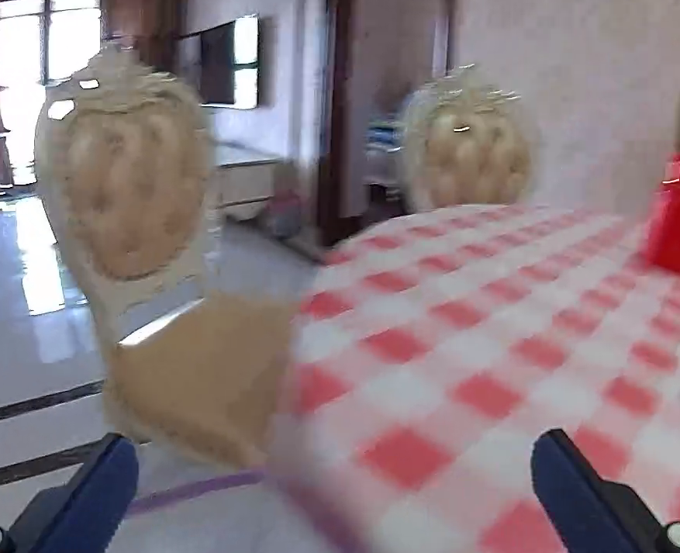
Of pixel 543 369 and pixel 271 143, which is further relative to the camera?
pixel 271 143

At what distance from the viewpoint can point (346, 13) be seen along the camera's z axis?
252.6 cm

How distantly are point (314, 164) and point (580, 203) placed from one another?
1773 millimetres

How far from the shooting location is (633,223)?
3.624 ft

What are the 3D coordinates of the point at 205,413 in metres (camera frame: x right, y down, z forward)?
(-0.243, 0.243, 0.813)

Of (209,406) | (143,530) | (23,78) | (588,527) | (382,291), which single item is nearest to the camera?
(588,527)

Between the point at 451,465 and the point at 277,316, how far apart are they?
33.17 inches

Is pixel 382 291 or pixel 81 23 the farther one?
pixel 81 23

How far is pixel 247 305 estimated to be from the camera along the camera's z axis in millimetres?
1164

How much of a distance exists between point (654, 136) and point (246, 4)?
3.14m

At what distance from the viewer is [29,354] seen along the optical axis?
1.70 meters

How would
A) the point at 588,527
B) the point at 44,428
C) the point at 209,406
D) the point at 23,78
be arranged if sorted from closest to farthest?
1. the point at 588,527
2. the point at 209,406
3. the point at 44,428
4. the point at 23,78

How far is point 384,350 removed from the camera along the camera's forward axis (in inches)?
18.34

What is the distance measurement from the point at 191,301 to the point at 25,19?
455.3 cm

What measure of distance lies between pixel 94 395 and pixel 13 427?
1.101 feet

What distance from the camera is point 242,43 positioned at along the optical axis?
334.8 cm

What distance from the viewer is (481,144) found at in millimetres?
1456

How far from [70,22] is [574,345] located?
5291 millimetres

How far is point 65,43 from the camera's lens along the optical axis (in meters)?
3.92

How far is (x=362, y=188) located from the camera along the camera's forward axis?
121.92 inches

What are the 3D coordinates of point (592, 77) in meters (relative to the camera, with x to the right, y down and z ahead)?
(0.879, -0.704, 1.403)

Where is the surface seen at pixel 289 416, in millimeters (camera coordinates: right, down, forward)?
(-44, 121, 402)
